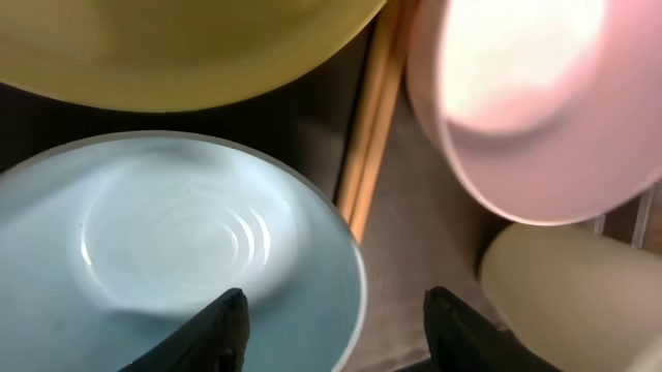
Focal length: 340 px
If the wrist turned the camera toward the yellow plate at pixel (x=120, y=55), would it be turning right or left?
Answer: Left
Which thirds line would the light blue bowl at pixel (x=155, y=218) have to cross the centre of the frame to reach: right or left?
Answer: Right
